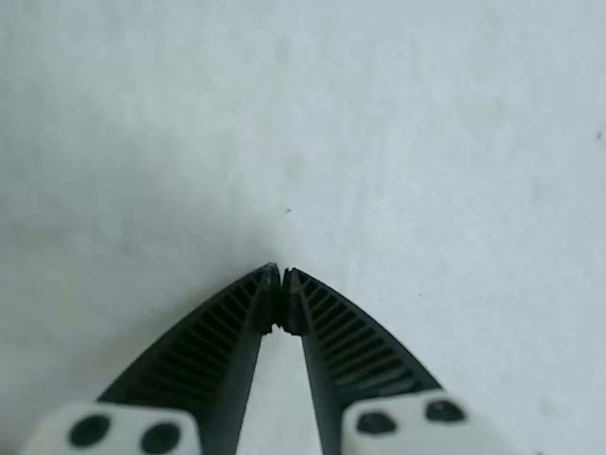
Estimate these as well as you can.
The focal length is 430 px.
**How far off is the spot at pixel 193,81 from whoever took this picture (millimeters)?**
133 millimeters

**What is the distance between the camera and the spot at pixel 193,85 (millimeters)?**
133 millimeters

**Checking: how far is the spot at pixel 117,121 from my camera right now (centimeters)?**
12.8 centimeters

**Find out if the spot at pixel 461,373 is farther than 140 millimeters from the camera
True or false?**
True

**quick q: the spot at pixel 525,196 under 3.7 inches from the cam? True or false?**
False

